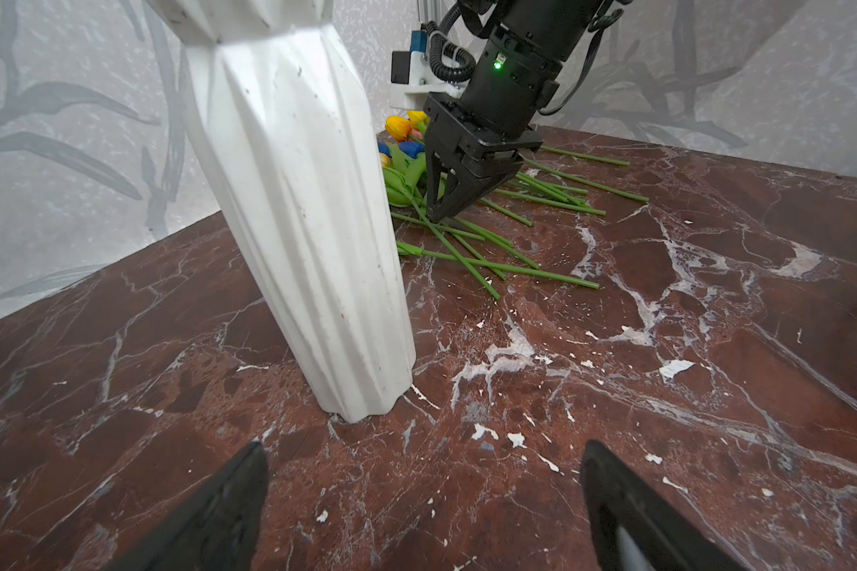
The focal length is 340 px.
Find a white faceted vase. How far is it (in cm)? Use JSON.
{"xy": [275, 101], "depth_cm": 12.2}
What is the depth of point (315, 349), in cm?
19.4
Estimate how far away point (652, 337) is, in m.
0.274
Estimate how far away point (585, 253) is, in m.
0.356
